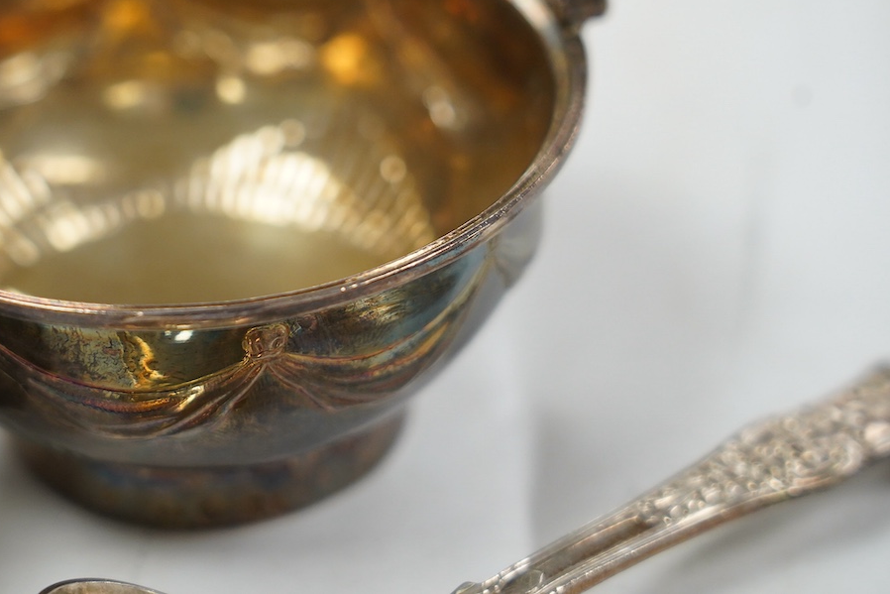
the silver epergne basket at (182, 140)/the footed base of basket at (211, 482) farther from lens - The silver epergne basket
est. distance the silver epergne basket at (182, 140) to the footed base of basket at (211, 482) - 8.8 centimeters
